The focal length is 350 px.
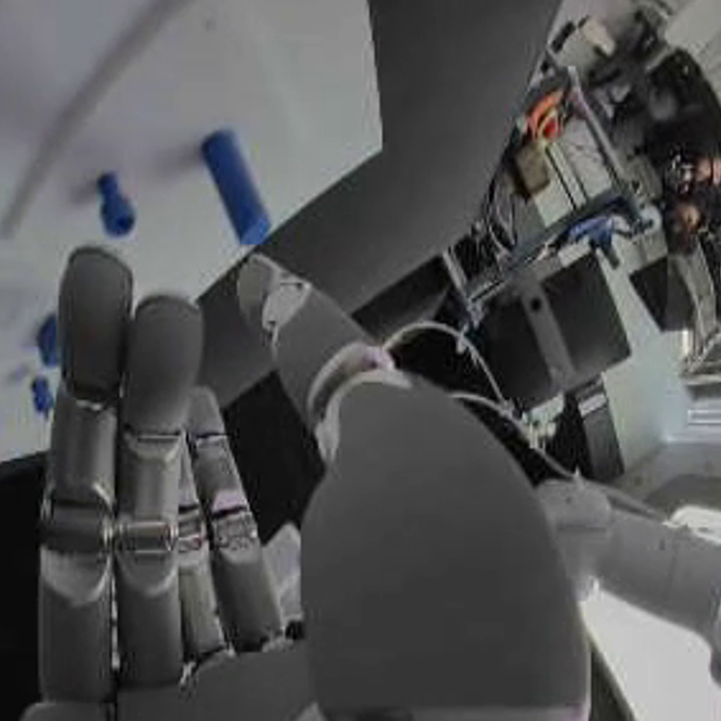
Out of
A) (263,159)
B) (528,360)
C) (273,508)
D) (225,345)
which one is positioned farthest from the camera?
(273,508)

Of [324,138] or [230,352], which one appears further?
[230,352]

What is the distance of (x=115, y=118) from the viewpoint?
0.091 m

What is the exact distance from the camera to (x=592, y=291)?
99.5cm

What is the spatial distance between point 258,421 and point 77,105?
1580 millimetres

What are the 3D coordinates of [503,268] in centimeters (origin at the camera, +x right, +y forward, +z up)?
(45.4, 106.8, 24.2)

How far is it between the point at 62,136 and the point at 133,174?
0.116 ft

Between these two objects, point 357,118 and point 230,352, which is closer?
point 357,118

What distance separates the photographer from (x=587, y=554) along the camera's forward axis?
35.3 centimetres

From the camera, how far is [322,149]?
194 millimetres

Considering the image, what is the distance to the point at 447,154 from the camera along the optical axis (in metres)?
0.299

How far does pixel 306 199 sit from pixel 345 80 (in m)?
0.087

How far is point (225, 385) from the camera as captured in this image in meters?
0.551

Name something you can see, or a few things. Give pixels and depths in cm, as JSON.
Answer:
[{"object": "small peg", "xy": [115, 207], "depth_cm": 10.3}, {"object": "blue cylinder", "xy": [238, 184], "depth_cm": 13.0}]

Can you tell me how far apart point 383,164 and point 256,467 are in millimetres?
1318

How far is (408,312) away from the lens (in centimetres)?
138.3

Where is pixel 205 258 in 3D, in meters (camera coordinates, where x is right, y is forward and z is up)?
(-0.100, 0.212, 0.058)

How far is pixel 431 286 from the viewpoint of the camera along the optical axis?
1335 mm
